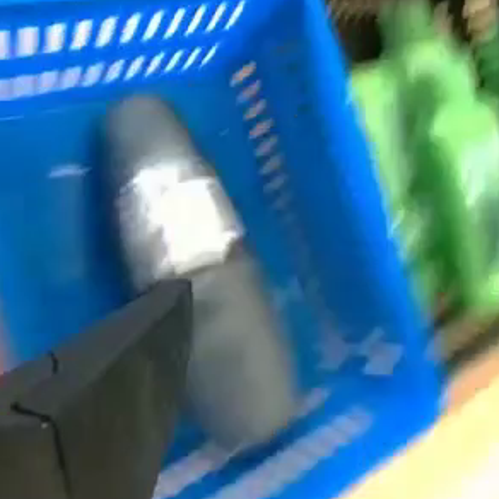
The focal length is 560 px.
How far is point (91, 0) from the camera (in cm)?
13.7
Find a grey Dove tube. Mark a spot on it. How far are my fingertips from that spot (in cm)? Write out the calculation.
Where the fingertips would meet: at (353, 305), depth: about 11.0 cm
Grey Dove tube: at (181, 229), depth: about 16.1 cm
Forward = object depth - fingertip depth = 16.1 - 11.0 = 5.1 cm
Right of the fingertips: about -4.5 cm
Down from the fingertips: about -1.3 cm
Distance = sqrt(forward^2 + right^2 + down^2) = sqrt(5.1^2 + (-4.5)^2 + (-1.3)^2) = 6.9 cm
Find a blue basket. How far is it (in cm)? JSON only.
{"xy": [29, 55], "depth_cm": 14.6}
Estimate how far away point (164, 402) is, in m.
0.090
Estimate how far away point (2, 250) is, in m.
0.165
